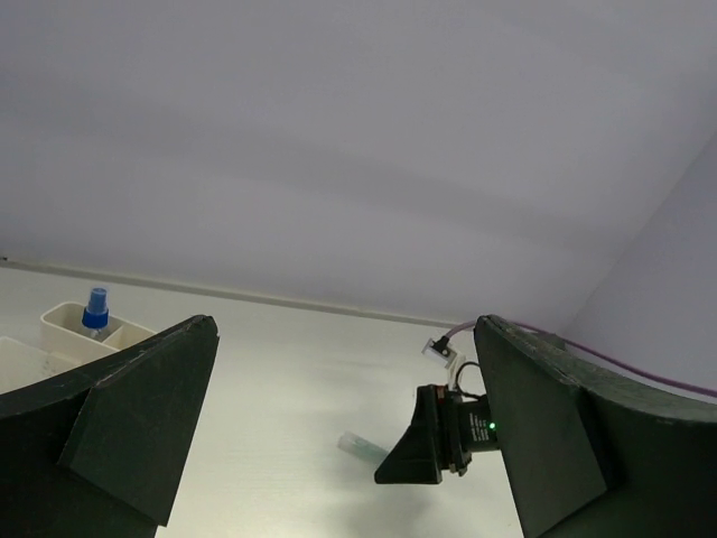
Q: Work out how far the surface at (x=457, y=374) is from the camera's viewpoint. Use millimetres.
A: 529
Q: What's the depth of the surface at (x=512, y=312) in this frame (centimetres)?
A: 101.9
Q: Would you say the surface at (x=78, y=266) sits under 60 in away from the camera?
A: Yep
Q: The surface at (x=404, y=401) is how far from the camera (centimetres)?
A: 70.6
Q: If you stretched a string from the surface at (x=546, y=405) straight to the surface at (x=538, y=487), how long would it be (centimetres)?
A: 2.1
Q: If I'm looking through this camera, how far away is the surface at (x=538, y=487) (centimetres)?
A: 9.9
